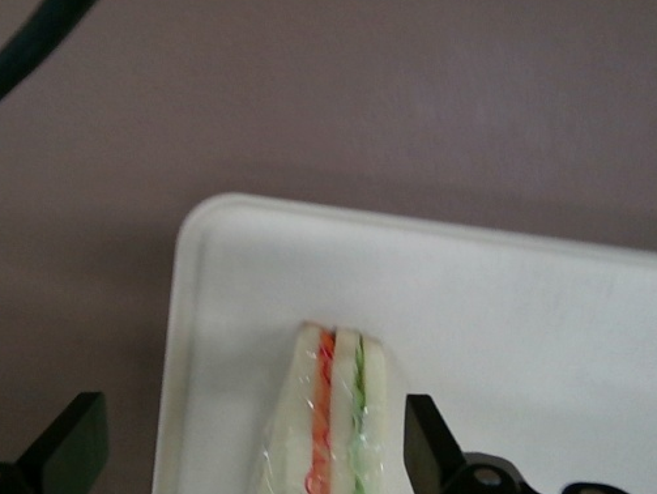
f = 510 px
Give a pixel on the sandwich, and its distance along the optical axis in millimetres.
(327,442), 246 mm

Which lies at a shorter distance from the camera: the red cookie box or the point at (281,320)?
No red cookie box in view.

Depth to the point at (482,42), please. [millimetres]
263

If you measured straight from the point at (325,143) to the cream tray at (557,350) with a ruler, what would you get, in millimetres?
168

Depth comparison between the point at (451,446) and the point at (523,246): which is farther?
point at (523,246)

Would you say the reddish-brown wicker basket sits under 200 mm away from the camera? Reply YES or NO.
Not in the image.

